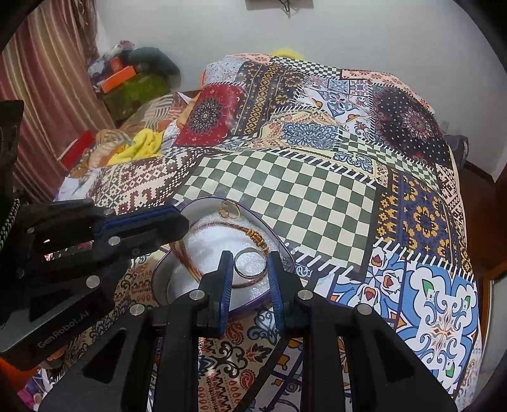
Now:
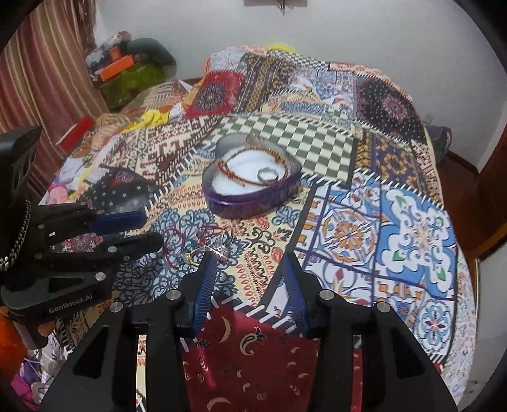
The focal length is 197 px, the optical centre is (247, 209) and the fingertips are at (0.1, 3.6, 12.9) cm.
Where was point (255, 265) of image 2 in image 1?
[218, 391]
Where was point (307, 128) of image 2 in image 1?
[314, 173]
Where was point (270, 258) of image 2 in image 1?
[237, 384]
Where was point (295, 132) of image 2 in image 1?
[296, 183]
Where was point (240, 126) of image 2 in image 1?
[221, 173]
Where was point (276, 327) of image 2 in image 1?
out of view
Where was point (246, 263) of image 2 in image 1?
[207, 387]
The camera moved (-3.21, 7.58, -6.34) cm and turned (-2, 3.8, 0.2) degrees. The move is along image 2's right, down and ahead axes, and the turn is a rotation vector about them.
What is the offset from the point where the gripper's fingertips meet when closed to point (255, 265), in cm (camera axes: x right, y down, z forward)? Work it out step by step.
Match in image 1: (218, 391)
Lens distortion: too large to triangulate
Estimated depth ≈ 15.6 cm
Right of the camera ≈ 0.7 cm
Down from the camera ≈ 4.6 cm
From the fingertips = (right, down, depth) − fingertips = (0.7, 4.6, 15.6) − (0.1, 3.6, 12.9) = (0.6, 1.0, 2.7) cm
Between the fingers? no
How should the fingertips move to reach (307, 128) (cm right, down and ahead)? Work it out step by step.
Match in image 1: (314, 173)
Lens distortion: too large to triangulate
Estimated depth ≈ 26.3 cm
Right of the camera ≈ 9.0 cm
Down from the camera ≈ -12.0 cm
From the fingertips = (right, down, depth) − fingertips = (9.0, -12.0, 26.3) − (0.1, 3.6, 12.9) = (8.9, -15.6, 13.4) cm
Between the fingers? no
